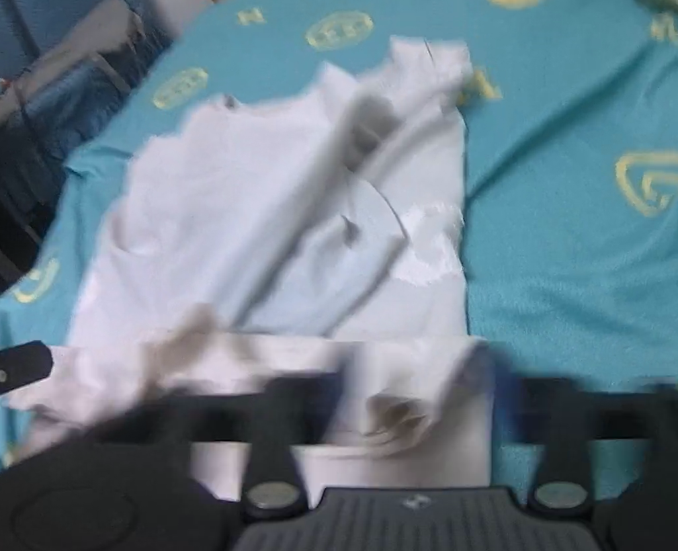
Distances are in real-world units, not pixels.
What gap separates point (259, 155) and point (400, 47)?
170mm

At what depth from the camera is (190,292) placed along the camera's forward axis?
0.265m

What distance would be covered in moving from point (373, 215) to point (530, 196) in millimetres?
95

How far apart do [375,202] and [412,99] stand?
0.343 feet

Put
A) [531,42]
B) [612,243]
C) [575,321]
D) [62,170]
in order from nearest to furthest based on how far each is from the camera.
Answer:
[575,321]
[612,243]
[531,42]
[62,170]

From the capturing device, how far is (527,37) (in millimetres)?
389

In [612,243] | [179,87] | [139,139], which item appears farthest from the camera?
[179,87]

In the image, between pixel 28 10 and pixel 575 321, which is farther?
pixel 28 10

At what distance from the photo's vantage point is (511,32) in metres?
0.402

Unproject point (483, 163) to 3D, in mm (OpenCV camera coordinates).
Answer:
(88, -69, 287)

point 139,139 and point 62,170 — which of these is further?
point 62,170

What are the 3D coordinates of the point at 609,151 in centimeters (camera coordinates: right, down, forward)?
(17.7, -8.1, 28.2)

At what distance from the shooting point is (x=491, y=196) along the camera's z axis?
0.905ft

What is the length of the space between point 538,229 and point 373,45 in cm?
29.5

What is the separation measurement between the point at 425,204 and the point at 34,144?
938mm

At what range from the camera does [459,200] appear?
26.4 cm

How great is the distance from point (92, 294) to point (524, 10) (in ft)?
1.563

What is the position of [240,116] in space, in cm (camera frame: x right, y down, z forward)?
(-6.8, -10.4, 31.3)

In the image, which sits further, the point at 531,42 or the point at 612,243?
the point at 531,42

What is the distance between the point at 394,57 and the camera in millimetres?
371

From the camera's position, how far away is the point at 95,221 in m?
0.412

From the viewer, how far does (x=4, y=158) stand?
863mm

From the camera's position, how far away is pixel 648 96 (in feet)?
0.979
